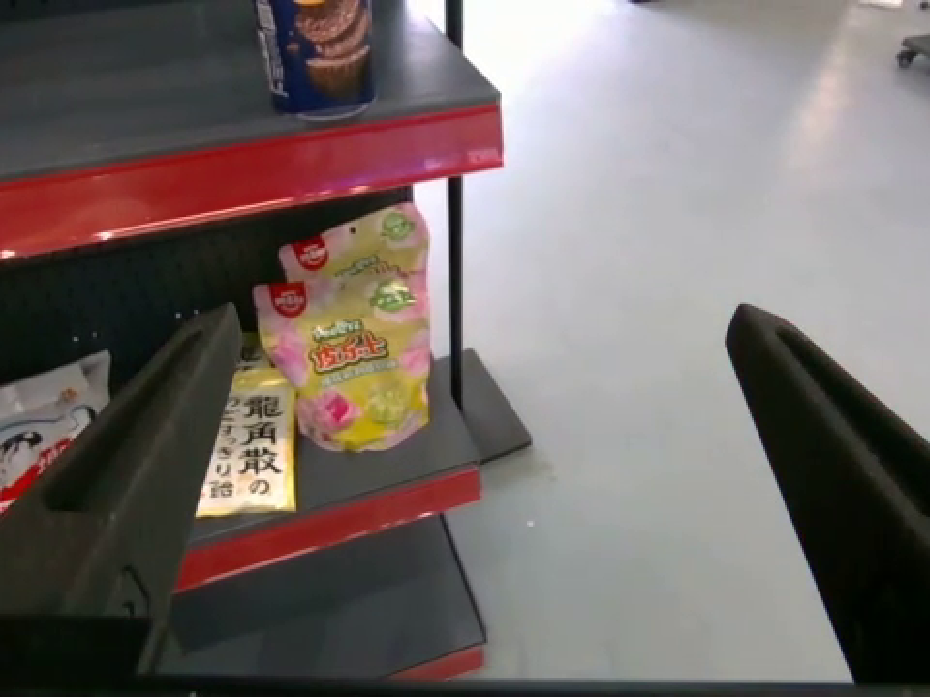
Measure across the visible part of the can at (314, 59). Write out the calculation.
True size ≈ 6.1 cm
Edges: (264, 59), (371, 59)
Size in the image = 371 - 264 = 107 px
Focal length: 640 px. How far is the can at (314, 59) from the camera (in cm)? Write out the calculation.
Depth = focal length * true size / size in the image = 640 * 6.1 / 107 = 36.5 cm
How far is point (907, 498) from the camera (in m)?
0.080
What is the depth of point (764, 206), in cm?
193.7
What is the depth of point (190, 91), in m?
0.418
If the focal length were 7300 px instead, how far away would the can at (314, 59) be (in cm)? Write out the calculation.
Depth = focal length * true size / size in the image = 7300 * 6.1 / 107 = 416.2 cm
